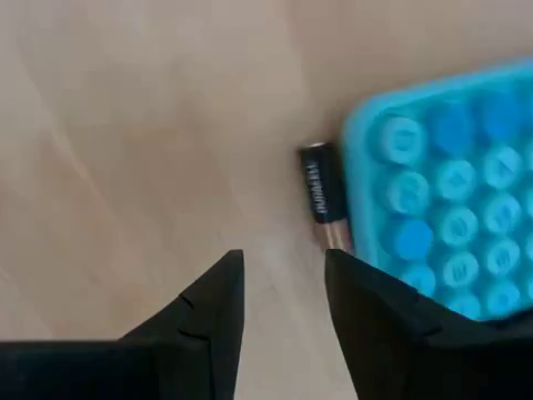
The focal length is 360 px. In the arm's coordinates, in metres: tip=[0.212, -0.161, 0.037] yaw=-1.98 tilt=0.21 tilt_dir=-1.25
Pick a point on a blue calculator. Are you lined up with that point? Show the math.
Blue calculator: at (470, 200)
Spot straight below the gripper: (257, 223)
Gap right in the image ≈ 0.076 m
Gap up in the image ≈ 0.013 m
Image right, in the arm's axes = (cos(yaw), sin(yaw)) = (cos(-1.98), sin(-1.98)) = (-0.398, -0.917)
Image up, in the arm's axes = (-sin(yaw), cos(yaw)) = (0.917, -0.398)
Move = gap right * image right + gap up * image up = 0.076 * (-0.398, -0.917) + 0.013 * (0.917, -0.398) = (-0.018, -0.075) m
New position = tip + move = (0.212, -0.161) + (-0.018, -0.075) = (0.194, -0.236) m
Length of the move = sqrt((-0.018)^2 + (-0.075)^2) = 0.077 m
Lined up (within 0.02 m)? 0.077 >= 0.02, so no
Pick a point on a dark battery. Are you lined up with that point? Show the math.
Dark battery: at (322, 195)
Spot straight below the gripper: (257, 223)
Gap right in the image ≈ 0.024 m
Gap up in the image ≈ 0.013 m
Image right, in the arm's axes = (cos(yaw), sin(yaw)) = (cos(-1.98), sin(-1.98)) = (-0.398, -0.917)
Image up, in the arm's axes = (-sin(yaw), cos(yaw)) = (0.917, -0.398)
Move = gap right * image right + gap up * image up = 0.024 * (-0.398, -0.917) + 0.013 * (0.917, -0.398) = (0.002, -0.027) m
New position = tip + move = (0.212, -0.161) + (0.002, -0.027) = (0.214, -0.188) m
Length of the move = sqrt(0.002^2 + (-0.027)^2) = 0.027 m
Lined up (within 0.02 m)? 0.027 >= 0.02, so no
